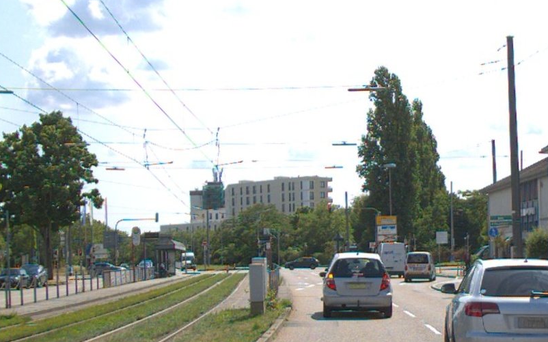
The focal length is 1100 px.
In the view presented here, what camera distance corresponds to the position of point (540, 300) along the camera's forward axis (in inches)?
487

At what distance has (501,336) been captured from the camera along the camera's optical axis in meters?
12.4

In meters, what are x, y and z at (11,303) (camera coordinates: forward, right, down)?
(36.23, -8.36, 4.09)

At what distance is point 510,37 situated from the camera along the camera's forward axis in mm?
49320

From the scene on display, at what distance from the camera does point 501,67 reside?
1944 inches

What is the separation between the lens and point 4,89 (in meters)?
49.2

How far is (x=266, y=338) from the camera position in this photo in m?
18.2

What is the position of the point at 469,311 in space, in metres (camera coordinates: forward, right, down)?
(12.63, 2.27, 1.55)

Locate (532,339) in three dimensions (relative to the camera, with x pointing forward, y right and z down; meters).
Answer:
(12.20, 2.92, 1.82)

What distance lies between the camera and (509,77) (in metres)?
49.3

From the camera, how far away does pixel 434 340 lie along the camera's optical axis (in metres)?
19.3

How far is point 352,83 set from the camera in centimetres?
4907
